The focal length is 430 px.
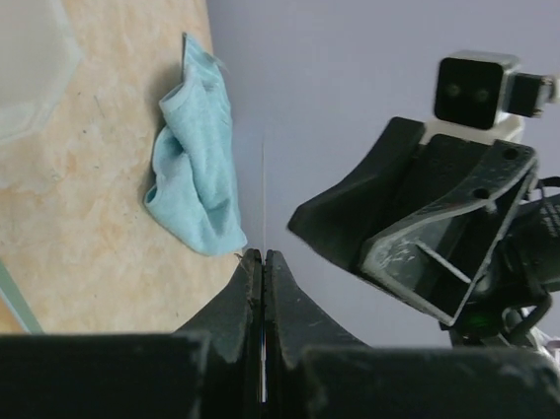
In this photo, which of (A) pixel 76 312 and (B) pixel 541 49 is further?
(B) pixel 541 49

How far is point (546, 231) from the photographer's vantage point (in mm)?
278

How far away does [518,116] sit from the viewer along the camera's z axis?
26.0cm

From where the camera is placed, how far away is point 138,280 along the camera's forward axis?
447mm

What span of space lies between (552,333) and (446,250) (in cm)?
72.5

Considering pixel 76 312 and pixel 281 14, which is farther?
pixel 281 14

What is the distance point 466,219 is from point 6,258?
0.29m

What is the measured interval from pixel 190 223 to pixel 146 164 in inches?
4.07

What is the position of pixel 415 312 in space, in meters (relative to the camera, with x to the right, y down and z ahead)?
(0.257, 0.196, 0.825)

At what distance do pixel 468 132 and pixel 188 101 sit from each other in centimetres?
36.1

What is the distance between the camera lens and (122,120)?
0.45 meters

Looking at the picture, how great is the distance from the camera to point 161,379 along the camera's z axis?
0.107ft

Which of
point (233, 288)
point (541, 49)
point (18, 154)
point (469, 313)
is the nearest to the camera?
point (233, 288)

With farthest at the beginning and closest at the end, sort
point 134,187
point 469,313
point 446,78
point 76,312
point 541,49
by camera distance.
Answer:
point 541,49 → point 134,187 → point 76,312 → point 469,313 → point 446,78

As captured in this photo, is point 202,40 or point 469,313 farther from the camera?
point 202,40

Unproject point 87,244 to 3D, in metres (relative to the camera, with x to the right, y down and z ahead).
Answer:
(-0.171, 0.032, 0.372)

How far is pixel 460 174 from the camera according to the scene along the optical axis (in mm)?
243

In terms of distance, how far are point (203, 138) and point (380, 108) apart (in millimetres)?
368

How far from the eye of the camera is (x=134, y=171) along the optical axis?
46.0cm

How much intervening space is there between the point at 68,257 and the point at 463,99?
0.32m

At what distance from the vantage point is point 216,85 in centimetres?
67.9

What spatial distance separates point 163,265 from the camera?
0.50m

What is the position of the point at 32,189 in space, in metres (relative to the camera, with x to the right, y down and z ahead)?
(-0.190, -0.015, 0.317)
